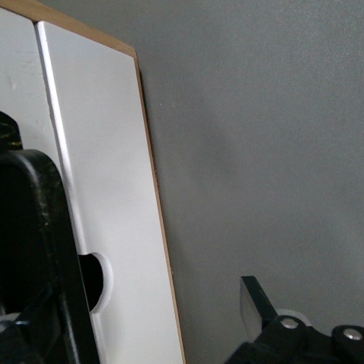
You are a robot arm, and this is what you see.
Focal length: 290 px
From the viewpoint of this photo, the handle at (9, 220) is 13.1 cm away.
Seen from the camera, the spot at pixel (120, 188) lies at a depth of 21.9 cm.
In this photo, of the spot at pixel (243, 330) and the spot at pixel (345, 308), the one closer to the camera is the spot at pixel (345, 308).
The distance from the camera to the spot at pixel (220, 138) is 25.3 cm.
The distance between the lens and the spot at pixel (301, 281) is 24.7 cm.
